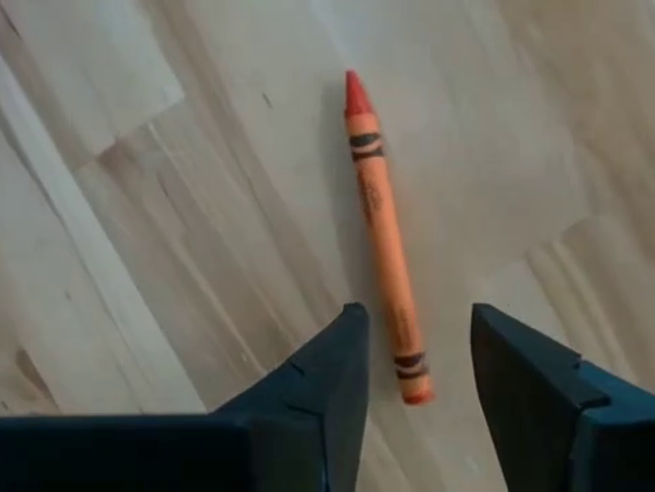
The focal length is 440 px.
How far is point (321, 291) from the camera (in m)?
0.129
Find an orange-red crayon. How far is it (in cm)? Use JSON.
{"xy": [363, 122], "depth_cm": 11.7}
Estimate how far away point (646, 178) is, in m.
0.118
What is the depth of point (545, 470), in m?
0.069
